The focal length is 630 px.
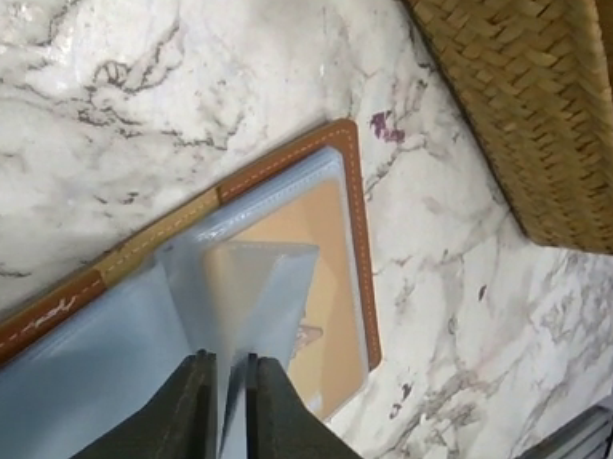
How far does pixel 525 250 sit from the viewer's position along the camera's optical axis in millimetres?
387

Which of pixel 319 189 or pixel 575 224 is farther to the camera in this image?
pixel 575 224

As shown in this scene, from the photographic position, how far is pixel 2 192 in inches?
5.04

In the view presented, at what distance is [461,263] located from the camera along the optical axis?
31.9 cm

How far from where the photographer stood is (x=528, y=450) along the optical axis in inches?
19.85

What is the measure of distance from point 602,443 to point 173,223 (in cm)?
71.9

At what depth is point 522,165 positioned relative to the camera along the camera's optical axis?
0.949 feet

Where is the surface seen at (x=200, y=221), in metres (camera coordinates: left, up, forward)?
(0.029, 0.002, 0.169)

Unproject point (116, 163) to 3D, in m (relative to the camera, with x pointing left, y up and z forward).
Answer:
(0.046, 0.016, 0.149)

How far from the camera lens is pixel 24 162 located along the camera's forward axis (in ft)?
0.429

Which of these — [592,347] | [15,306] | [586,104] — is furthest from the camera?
[592,347]

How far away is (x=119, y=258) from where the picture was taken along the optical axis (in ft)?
0.494

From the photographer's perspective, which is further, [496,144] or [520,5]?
[496,144]

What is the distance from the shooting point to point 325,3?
19.7cm

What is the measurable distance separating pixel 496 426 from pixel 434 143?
24.3 centimetres

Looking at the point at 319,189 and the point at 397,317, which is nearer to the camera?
the point at 319,189

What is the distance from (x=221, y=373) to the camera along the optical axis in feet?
0.525

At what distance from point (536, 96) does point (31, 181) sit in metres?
0.182

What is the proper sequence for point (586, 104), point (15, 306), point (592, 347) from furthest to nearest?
point (592, 347), point (586, 104), point (15, 306)

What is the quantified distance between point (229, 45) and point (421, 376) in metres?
0.202

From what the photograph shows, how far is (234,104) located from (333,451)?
0.375ft

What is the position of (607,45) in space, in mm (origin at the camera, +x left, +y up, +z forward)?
(-148, 90, 328)

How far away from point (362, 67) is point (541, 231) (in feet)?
0.583
